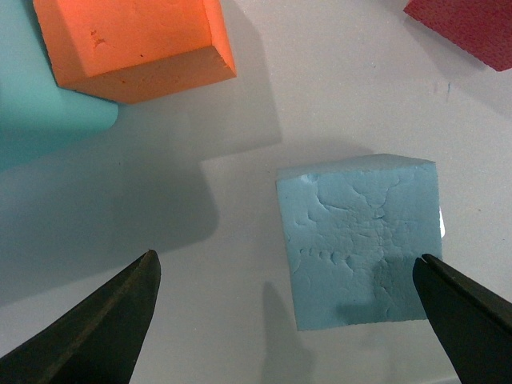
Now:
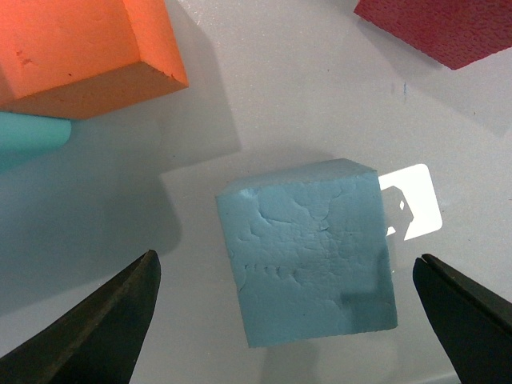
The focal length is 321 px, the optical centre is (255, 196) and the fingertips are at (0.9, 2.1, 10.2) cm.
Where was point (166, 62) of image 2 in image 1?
[224, 50]
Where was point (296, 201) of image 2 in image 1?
[354, 188]
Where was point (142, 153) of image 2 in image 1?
[184, 140]
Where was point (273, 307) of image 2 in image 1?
[324, 291]
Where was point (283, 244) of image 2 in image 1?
[339, 230]
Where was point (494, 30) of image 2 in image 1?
out of view
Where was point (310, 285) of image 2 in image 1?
[362, 271]
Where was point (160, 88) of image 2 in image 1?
[213, 76]
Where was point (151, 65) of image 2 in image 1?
[217, 50]
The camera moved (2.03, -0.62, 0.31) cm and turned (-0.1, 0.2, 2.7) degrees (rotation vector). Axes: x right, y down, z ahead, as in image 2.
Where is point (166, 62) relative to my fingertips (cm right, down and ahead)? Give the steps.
Same point in image 1: (224, 50)
Lens distortion: small
Without the rotation = (224, 50) rotated by (0.1, -0.2, -2.7) degrees = (216, 51)
Disparity in x = 216 - 166 = 50 px
Pixels from centre = 216 - 255 = -39 px
Depth = (focal length * move right - pixels from centre * move ahead) / disparity = (321 * 2.03 - (-39) * 0.31) / 50 = (651.63 - (-12.09)) / 50 = 663.72 / 50 = 13.3 cm
Right of the camera = (x - centre x) * depth / focal length = (166 - 255) * 13.3 / 321 = -3.7 cm
Down from the camera = (y - centre y) * depth / focal length = (62 - 196) * 13.3 / 321 = -5.6 cm
From the fingertips = (right, down, depth) - fingertips = (-3.7, -5.6, 13.3) - (0.9, 2.1, 10.2) = (-4.6, -7.7, 3.1) cm
Would closing now pinch that exact spot? no
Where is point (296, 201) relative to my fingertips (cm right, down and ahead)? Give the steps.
Same point in image 1: (354, 188)
Lens distortion: small
Without the rotation = (354, 188) rotated by (0.1, -0.2, -2.7) degrees = (352, 183)
Disparity in x = 352 - 296 = 56 px
Pixels from centre = 352 - 255 = 97 px
Depth = (focal length * move right - pixels from centre * move ahead) / disparity = (321 * 2.03 - 97 * 0.31) / 56 = (651.63 - 30.07) / 56 = 621.56 / 56 = 11.1 cm
Right of the camera = (x - centre x) * depth / focal length = (296 - 255) * 11.1 / 321 = 1.4 cm
Down from the camera = (y - centre y) * depth / focal length = (201 - 196) * 11.1 / 321 = 0.2 cm
From the fingertips = (right, down, depth) - fingertips = (1.4, 0.2, 11.1) - (0.9, 2.1, 10.2) = (0.5, -1.9, 0.9) cm
Would closing now pinch that exact spot? no
